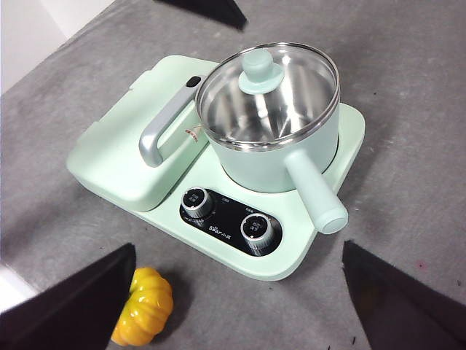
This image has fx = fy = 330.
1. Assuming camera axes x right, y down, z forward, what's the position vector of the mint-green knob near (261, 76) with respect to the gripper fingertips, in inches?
(0.8, -5.0, 8.1)
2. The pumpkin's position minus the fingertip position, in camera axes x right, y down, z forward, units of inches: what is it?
(-3.8, 4.4, 8.8)
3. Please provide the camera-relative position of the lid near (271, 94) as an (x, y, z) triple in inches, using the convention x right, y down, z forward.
(1.3, -3.3, 13.7)
